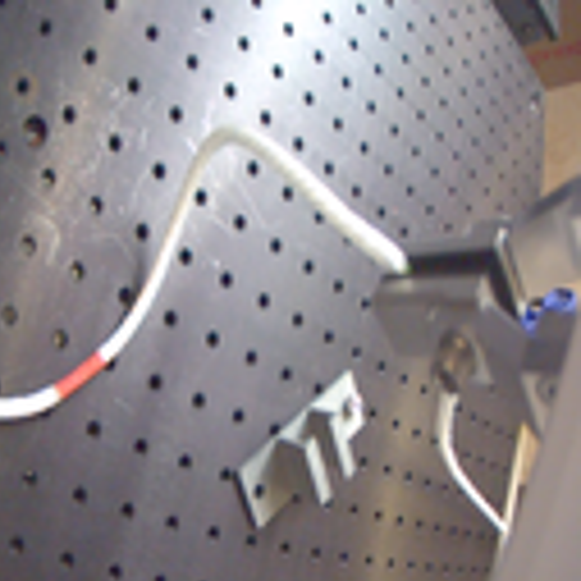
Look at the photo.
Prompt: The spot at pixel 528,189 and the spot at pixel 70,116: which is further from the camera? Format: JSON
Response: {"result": "spot at pixel 528,189"}

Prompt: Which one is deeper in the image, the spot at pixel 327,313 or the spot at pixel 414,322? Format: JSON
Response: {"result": "spot at pixel 327,313"}

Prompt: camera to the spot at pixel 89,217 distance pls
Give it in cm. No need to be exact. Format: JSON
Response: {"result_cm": 21}

